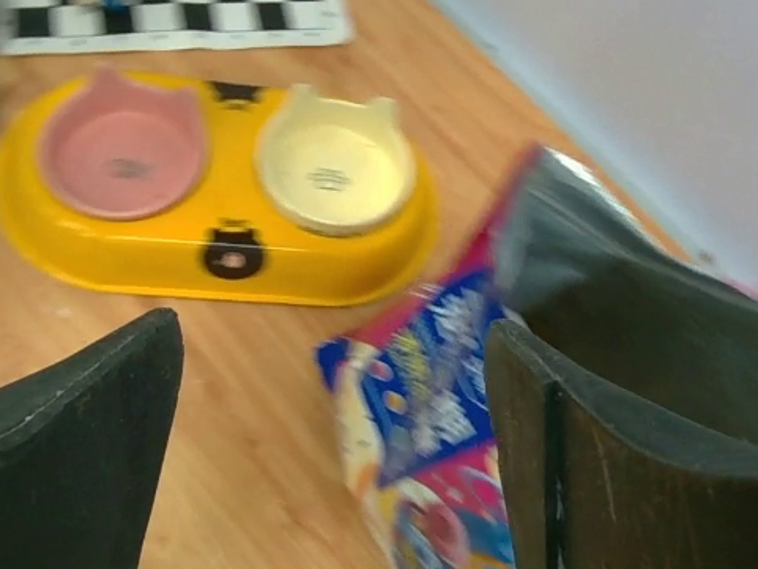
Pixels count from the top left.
<question>For the yellow double-bowl feeder, what's the left/right correction for the gripper?</question>
<answer>left 5.0 in</answer>
<question>The yellow double-bowl feeder — how far ahead of the fingertips along the approach axis?</question>
<answer>11.7 in</answer>
